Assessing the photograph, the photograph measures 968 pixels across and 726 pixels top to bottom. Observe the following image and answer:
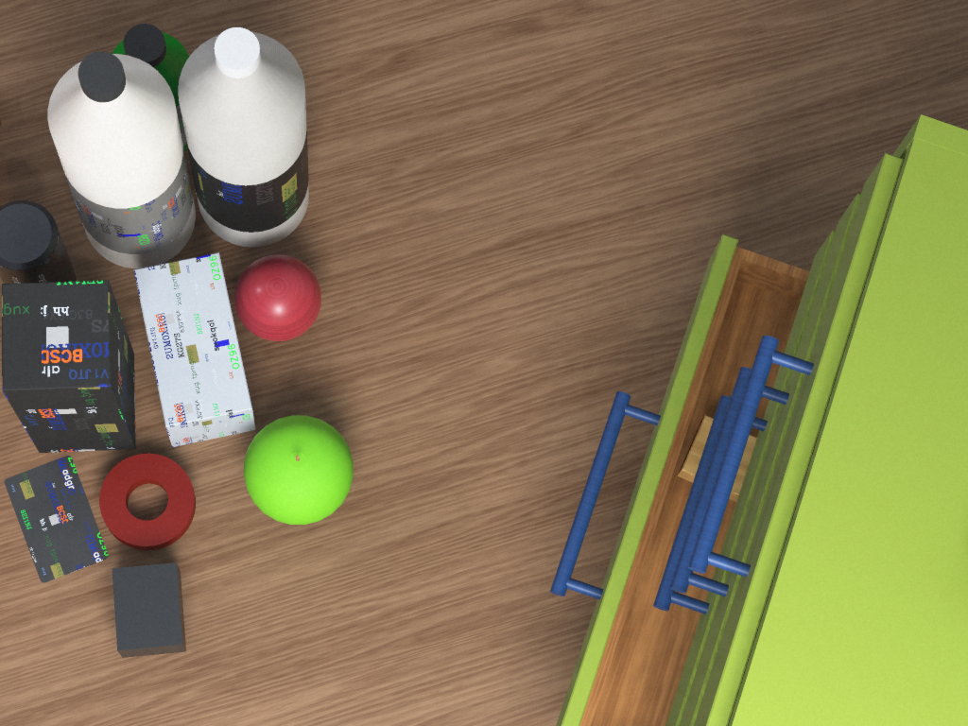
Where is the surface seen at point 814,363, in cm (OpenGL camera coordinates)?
(20.5, 0.0, -146.8)

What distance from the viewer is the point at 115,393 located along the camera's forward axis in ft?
5.421

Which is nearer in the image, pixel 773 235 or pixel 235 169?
pixel 235 169

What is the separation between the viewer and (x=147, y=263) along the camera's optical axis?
6.033 ft

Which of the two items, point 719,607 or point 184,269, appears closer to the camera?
point 719,607

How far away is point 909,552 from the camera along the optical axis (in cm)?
139.6

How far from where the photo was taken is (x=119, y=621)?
5.709ft

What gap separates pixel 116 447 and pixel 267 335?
0.473 feet

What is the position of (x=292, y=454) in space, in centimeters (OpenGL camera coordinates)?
(-14.1, -6.7, -174.5)

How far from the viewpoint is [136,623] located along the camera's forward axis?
1741mm

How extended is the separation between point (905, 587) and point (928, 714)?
2.94 inches

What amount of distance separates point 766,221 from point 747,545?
18.15 inches

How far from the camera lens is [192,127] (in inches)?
64.39

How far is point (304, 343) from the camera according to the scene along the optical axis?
1.844 m

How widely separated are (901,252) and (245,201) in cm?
53.0

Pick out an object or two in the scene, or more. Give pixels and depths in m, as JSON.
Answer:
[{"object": "bottle", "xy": [247, 136], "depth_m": 1.626}, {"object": "ball", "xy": [278, 298], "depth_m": 1.783}]

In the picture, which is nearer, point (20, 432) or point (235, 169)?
point (235, 169)

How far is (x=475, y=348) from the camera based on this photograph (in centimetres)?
185.1
